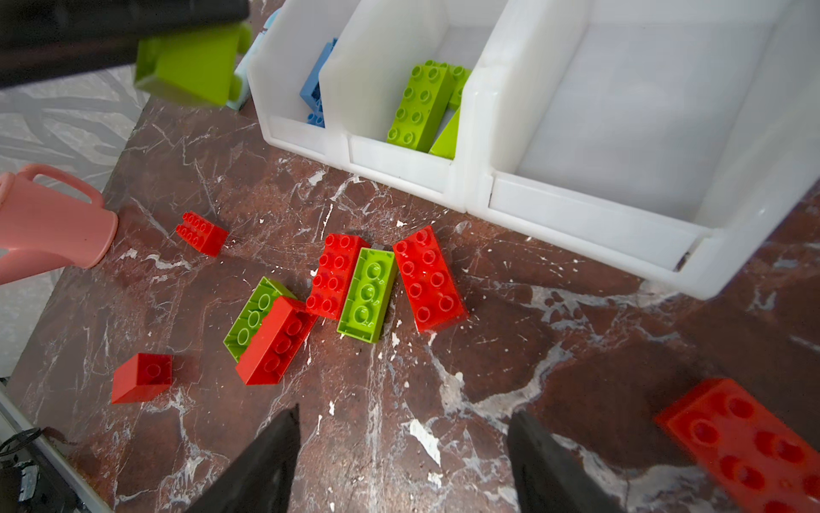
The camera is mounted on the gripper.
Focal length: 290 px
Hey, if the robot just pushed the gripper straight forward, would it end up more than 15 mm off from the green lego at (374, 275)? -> yes
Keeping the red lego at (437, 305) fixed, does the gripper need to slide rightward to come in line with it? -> yes
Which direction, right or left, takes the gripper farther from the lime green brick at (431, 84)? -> left
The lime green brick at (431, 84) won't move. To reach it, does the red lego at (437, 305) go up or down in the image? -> up
